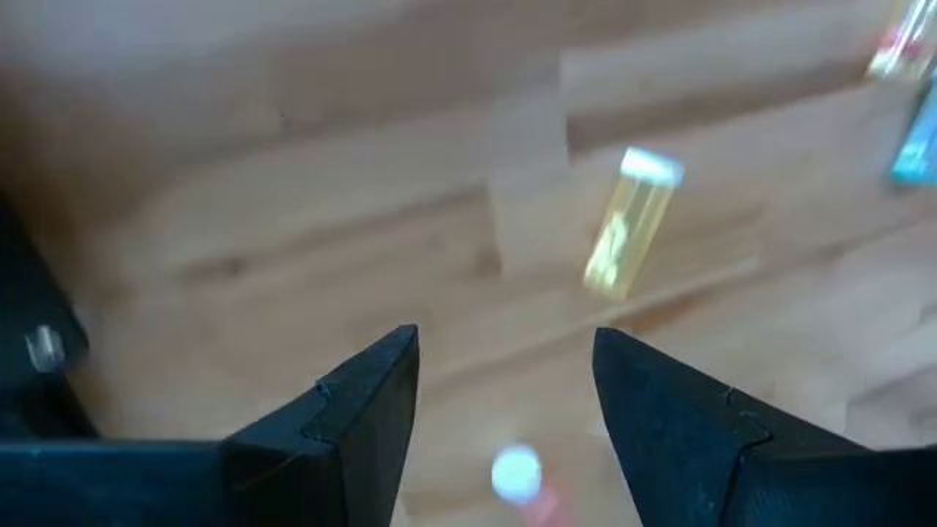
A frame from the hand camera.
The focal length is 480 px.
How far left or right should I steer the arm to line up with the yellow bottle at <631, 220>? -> right: 2.9 inches
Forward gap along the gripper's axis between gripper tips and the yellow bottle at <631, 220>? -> 5.6 inches
